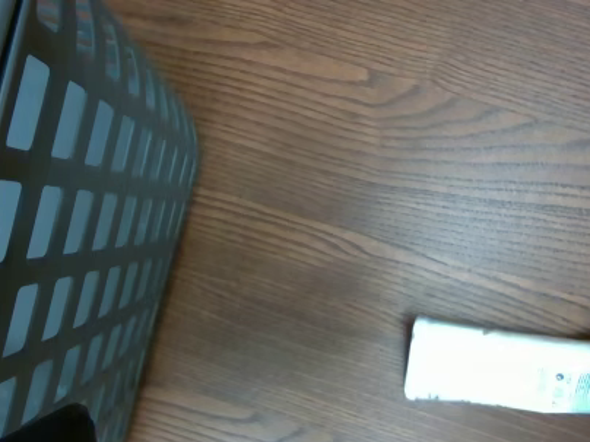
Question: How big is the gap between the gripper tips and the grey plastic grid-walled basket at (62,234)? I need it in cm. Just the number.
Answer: 13.9

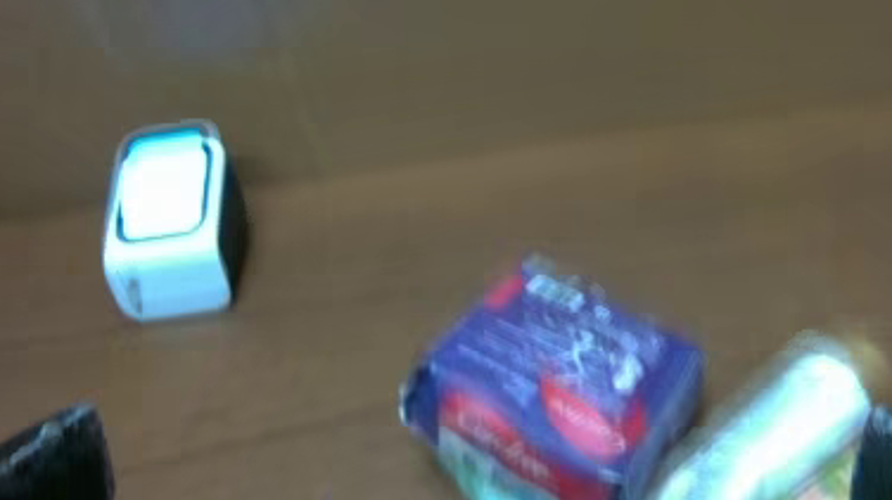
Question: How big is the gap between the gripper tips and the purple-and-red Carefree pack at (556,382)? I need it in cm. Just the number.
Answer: 31.5

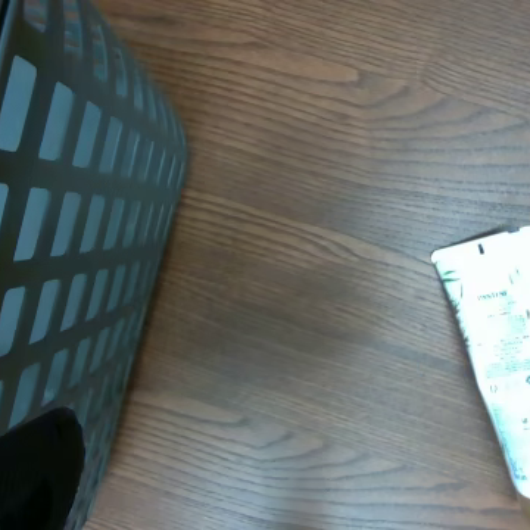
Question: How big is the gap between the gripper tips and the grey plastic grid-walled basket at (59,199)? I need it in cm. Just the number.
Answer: 14.1

